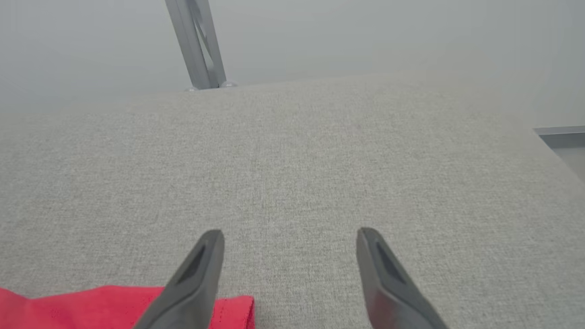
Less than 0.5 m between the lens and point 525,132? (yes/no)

yes

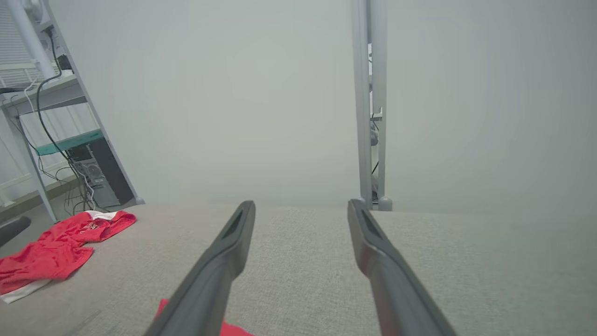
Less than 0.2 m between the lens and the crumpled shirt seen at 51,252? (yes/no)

no

